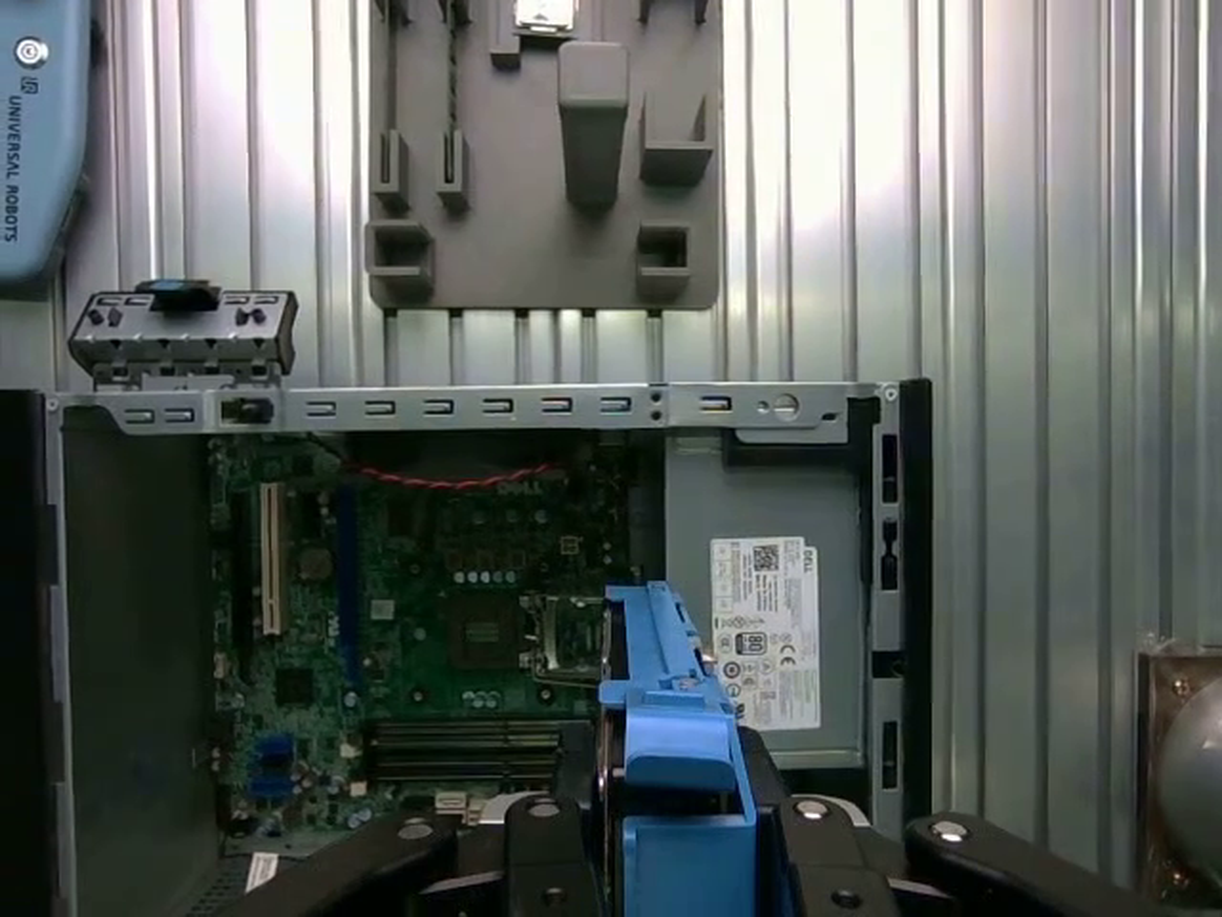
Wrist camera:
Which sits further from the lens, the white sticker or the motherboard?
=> the motherboard
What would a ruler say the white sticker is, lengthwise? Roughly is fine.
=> 8 cm
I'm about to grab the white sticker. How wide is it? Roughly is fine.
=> 4 cm
